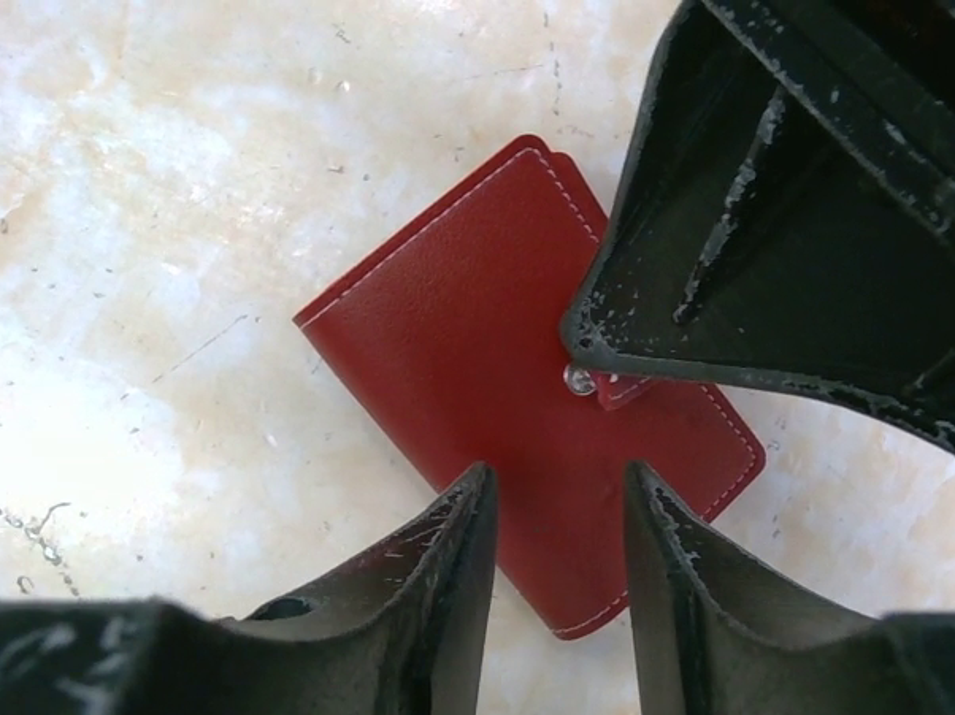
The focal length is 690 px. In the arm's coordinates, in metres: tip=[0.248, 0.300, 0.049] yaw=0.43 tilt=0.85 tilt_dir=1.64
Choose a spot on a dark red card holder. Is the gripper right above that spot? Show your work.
Dark red card holder: pixel (430, 328)
Where the gripper would land: (538, 467)
Error right in the picture ≈ -0.026 m
Error up in the picture ≈ 0.033 m
Picture right, in the arm's axes = (cos(yaw), sin(yaw)) = (cos(0.43), sin(0.43)) = (0.909, 0.417)
Picture up, in the arm's axes = (-sin(yaw), cos(yaw)) = (-0.417, 0.909)
Move = error right × picture right + error up × picture up = -0.026 × (0.909, 0.417) + 0.033 × (-0.417, 0.909) = (-0.037, 0.019) m
Goal = tip + move = (0.248, 0.300) + (-0.037, 0.019) = (0.211, 0.319) m
Distance to move = √((-0.037)² + 0.019²) = 0.042 m
Lined up (within 0.02 m)? 0.042 ≥ 0.02, so no
